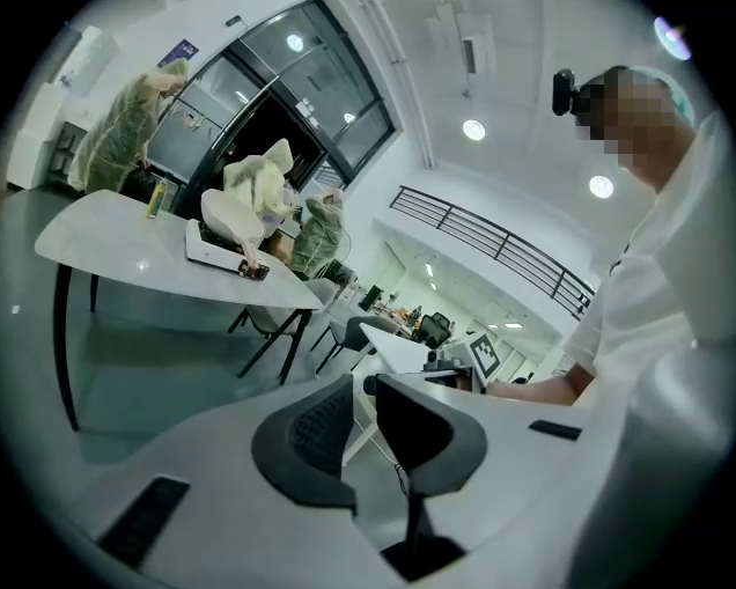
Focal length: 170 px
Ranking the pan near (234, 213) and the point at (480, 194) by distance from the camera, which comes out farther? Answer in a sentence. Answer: When the pan near (234, 213) and the point at (480, 194) are compared by camera distance, the farther is the point at (480, 194).
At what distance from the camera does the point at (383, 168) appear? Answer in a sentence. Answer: The picture puts the point at (383, 168) at a depth of 366 cm.
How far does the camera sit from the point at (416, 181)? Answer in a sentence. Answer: The point at (416, 181) appears at a camera distance of 438 cm.
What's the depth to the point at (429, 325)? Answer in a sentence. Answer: Along the camera's viewing axis, the point at (429, 325) is 270 cm out.
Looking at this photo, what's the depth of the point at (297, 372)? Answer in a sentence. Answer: As far as I can tell, the point at (297, 372) is 142 cm from the camera.
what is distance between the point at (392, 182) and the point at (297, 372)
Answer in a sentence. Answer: The distance separating the point at (392, 182) and the point at (297, 372) is roughly 475 cm.
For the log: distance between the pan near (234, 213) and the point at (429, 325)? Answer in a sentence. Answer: Going straight from the pan near (234, 213) to the point at (429, 325) covers 276 cm.
